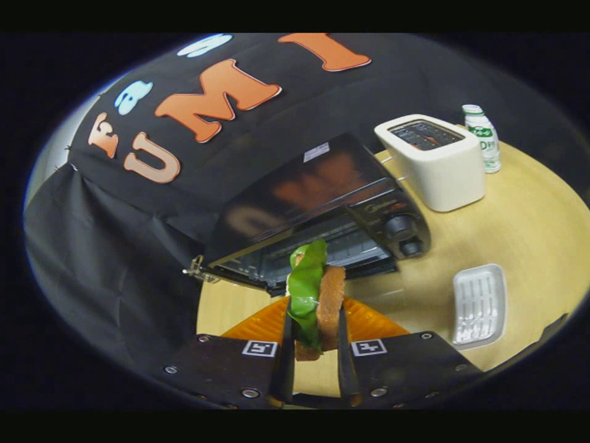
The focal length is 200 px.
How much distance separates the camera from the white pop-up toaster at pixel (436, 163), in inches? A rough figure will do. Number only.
8
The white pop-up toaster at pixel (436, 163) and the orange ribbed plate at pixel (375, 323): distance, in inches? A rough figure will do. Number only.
9
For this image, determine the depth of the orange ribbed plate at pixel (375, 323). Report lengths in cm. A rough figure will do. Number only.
9
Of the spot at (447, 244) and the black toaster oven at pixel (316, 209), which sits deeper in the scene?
spot at (447, 244)
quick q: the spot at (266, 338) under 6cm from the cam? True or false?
false
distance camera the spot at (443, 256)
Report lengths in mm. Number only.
250
